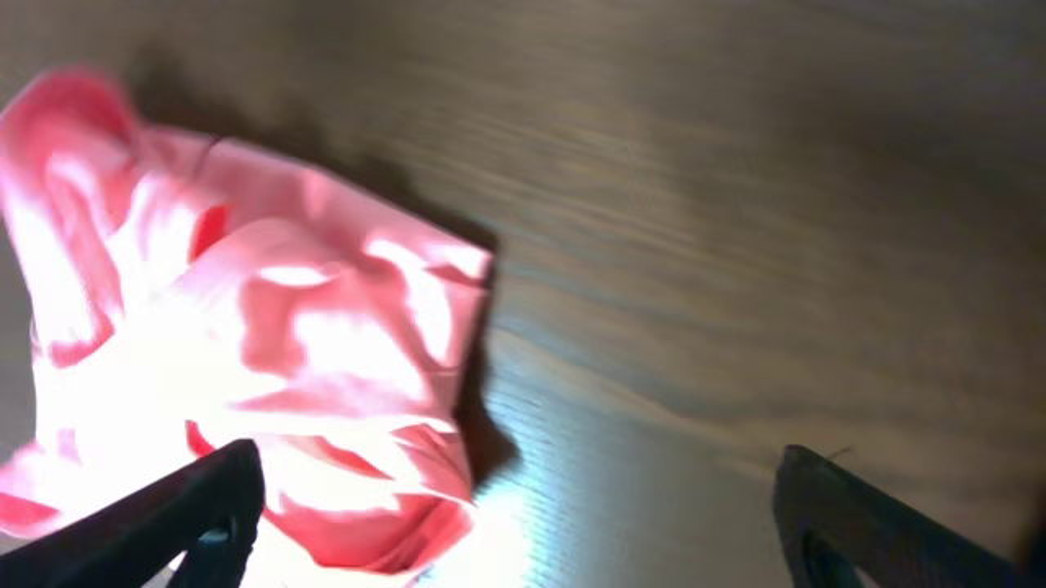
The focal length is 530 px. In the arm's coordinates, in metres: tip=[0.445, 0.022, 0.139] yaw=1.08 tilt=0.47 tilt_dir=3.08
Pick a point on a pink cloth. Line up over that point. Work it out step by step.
Pink cloth: pixel (255, 304)
Spot straight below the gripper: (587, 368)
Error right in the picture ≈ -0.131 m
Error up in the picture ≈ 0.029 m
Picture right, in the arm's axes = (cos(yaw), sin(yaw)) = (cos(1.08), sin(1.08)) = (0.471, 0.882)
Picture up, in the arm's axes = (-sin(yaw), cos(yaw)) = (-0.882, 0.471)
Move = error right * picture right + error up * picture up = -0.131 * (0.471, 0.882) + 0.029 * (-0.882, 0.471) = (-0.087, -0.102) m
Goal = tip + move = (0.445, 0.022) + (-0.087, -0.102) = (0.358, -0.080) m
Distance to move = sqrt((-0.087)^2 + (-0.102)^2) = 0.134 m
Lined up before moving (within 0.02 m)? 0.134 >= 0.02, so no
